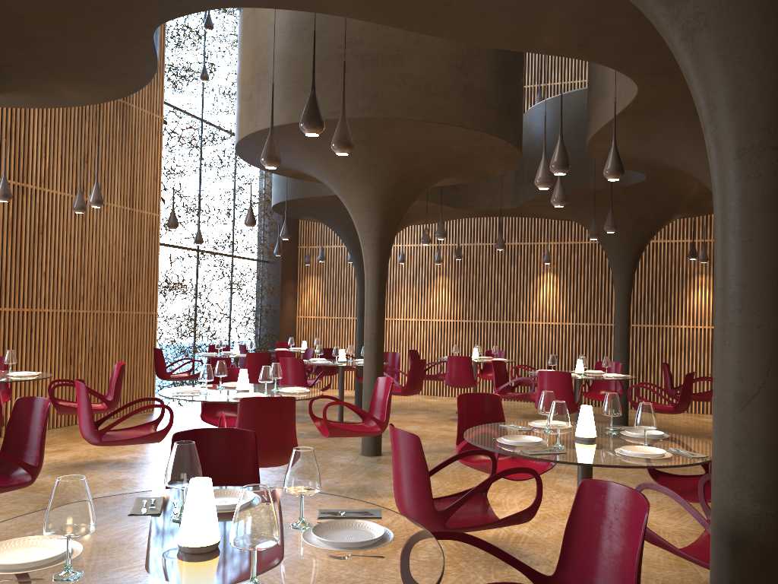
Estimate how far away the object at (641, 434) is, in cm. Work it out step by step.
Opposite edges: (622, 434), (668, 436)
True size: about 33.2 cm
Size in the image = sqrt((668 - 622)^2 + (436 - 434)^2) = 46 px
Focal length: about 670 px
Distance from the camera = focal length * true size / size in the image = 670 * 33.2 / 46 = 483.6 cm
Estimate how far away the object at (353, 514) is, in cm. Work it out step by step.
Opposite edges: (318, 514), (381, 513)
True size: about 25.4 cm
Size in the image = sqrt((381 - 318)^2 + (514 - 513)^2) = 63 px
Distance from the camera = focal length * true size / size in the image = 670 * 25.4 / 63 = 270.1 cm
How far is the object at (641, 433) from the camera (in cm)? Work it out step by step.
Opposite edges: (620, 432), (664, 434)
True size: about 31.1 cm
Size in the image = sqrt((664 - 620)^2 + (434 - 432)^2) = 44 px
Distance from the camera = focal length * true size / size in the image = 670 * 31.1 / 44 = 473.6 cm
